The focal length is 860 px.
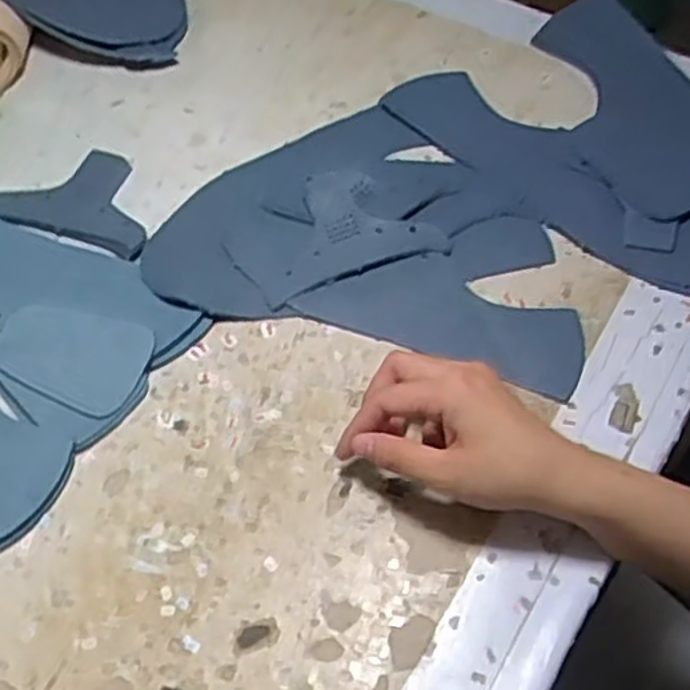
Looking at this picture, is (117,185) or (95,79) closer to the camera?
(117,185)

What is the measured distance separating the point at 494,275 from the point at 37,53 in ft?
1.381

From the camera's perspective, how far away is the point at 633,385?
19.62 inches

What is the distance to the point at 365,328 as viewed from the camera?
537mm

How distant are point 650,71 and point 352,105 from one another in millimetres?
221

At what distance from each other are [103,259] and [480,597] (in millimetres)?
325

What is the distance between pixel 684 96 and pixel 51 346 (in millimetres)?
471

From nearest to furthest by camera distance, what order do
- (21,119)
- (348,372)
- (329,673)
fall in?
(329,673) → (348,372) → (21,119)

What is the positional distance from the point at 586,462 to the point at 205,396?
0.748 feet

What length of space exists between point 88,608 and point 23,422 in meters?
0.119

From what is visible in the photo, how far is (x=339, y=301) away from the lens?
0.545 m

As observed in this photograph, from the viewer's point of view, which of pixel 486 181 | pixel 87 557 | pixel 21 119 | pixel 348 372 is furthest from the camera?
pixel 21 119

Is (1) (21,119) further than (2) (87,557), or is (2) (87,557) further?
(1) (21,119)

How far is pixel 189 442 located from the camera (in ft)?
1.649

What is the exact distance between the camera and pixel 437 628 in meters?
0.431

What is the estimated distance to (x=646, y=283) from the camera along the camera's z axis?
1.758 feet

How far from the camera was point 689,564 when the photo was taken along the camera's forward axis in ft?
1.389

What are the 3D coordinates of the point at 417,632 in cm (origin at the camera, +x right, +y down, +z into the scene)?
(3.7, 14.5, 43.0)

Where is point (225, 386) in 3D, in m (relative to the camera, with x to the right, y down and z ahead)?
(-0.072, 0.025, 0.524)

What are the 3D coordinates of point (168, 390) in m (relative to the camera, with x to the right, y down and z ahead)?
(-0.106, 0.028, 0.525)

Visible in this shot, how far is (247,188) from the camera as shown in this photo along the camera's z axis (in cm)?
59.9

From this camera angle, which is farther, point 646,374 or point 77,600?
point 646,374

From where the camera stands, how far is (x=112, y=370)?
0.523 meters
